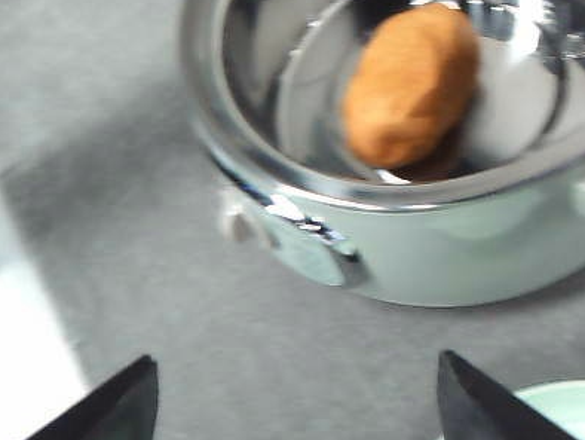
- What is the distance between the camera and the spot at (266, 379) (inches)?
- 15.3 in
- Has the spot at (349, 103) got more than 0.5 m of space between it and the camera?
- No
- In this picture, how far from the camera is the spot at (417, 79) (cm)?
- 32.1 cm
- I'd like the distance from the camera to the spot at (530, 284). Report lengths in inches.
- 12.9 in
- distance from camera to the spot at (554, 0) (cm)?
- 36.6 cm
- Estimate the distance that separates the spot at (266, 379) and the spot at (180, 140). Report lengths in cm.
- 18.9 cm
